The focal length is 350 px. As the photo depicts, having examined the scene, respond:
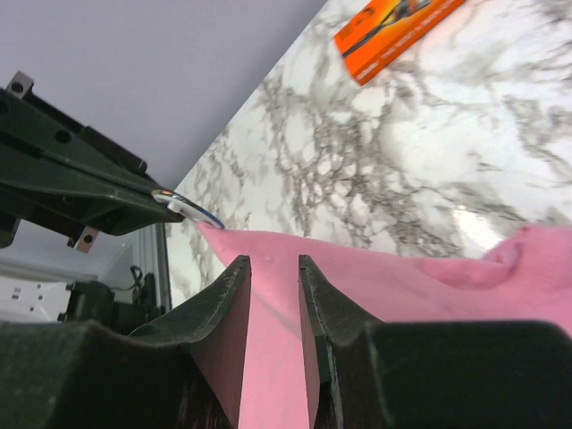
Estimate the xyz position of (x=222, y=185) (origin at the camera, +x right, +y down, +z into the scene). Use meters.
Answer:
(-0.118, -0.055, 0.623)

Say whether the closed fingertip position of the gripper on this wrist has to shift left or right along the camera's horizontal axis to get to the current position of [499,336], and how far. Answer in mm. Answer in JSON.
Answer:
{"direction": "right", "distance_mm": 26}

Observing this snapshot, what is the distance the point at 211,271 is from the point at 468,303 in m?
0.39

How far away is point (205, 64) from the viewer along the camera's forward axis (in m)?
0.64

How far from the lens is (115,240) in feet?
2.82

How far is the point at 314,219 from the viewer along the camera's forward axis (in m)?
0.43

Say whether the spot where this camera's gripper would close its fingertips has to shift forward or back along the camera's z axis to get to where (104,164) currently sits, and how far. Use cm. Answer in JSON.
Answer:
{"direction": "forward", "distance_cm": 5.4}

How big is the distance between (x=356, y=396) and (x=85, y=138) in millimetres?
251

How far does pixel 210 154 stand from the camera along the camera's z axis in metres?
0.70

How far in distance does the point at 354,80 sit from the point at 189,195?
397 millimetres

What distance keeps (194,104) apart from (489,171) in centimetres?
55.3

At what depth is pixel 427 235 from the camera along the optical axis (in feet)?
1.05

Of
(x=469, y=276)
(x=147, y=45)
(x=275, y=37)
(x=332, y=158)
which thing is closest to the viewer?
(x=469, y=276)

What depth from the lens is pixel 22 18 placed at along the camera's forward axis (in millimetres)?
522

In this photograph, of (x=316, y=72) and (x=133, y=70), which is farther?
(x=133, y=70)

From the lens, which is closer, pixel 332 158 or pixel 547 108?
pixel 547 108

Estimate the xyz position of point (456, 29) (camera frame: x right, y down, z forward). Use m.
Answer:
(0.185, -0.206, 0.383)

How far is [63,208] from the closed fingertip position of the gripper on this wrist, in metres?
0.16

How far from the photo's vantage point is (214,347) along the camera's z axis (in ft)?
0.26

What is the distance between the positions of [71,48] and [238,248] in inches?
22.47

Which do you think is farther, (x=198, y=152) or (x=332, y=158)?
(x=198, y=152)

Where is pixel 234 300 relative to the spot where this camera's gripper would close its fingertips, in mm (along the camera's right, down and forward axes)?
(-10, 5, -46)

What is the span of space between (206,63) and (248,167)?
8.87 inches

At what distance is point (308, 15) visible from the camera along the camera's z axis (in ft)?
2.08

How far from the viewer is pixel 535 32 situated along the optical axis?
0.32m

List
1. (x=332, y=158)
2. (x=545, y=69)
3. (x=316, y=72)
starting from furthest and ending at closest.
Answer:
(x=316, y=72) → (x=332, y=158) → (x=545, y=69)

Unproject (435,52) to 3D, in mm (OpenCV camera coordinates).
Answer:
(166, -185, 391)
